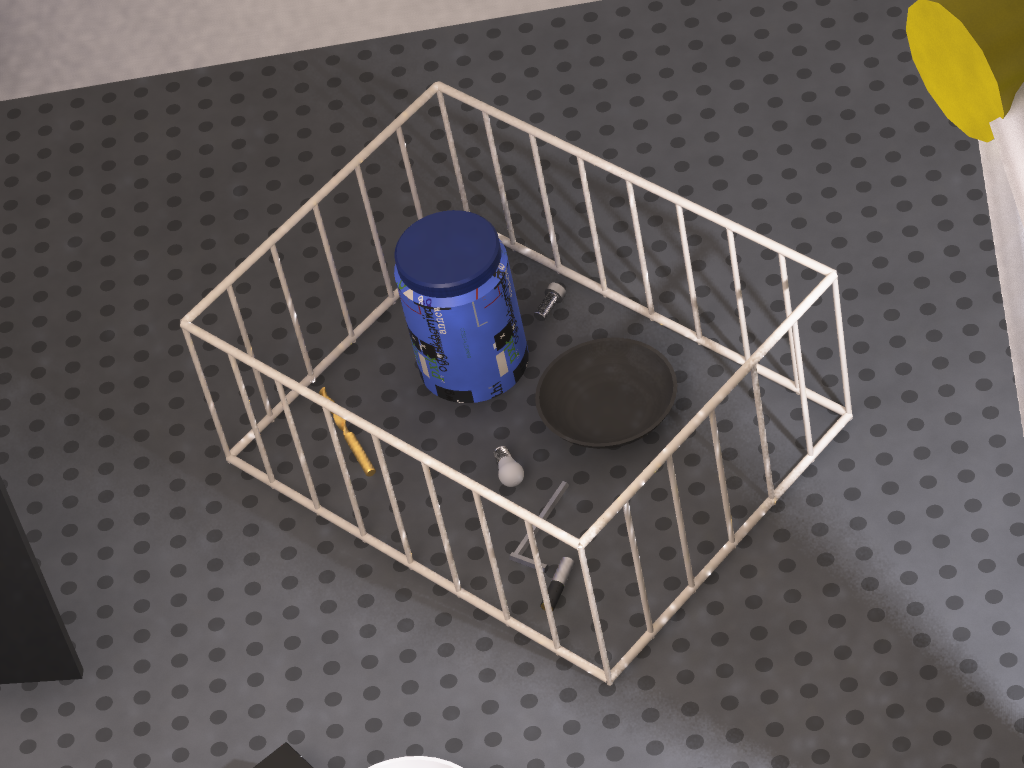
Quick one: depth of the bolt at (550, 300)? Round it. 2.5m.
Camera-to-bulb at (508, 467) range? Round it. 2.4m.
Please report the distance between the lens and the battery at (559, 581). Round it. 2.3m.
Work out how far the spot at (786, 119) is from the camera's viewpoint. Round it. 2.6m.
distance camera the jar at (460, 306)
Round it. 2.3m.
Of the spot at (929, 31) and the spot at (854, 382), which is a longer way from the camera? The spot at (854, 382).
Is it the case that the spot at (523, 629) is closer to the camera than the spot at (136, 131)? Yes.
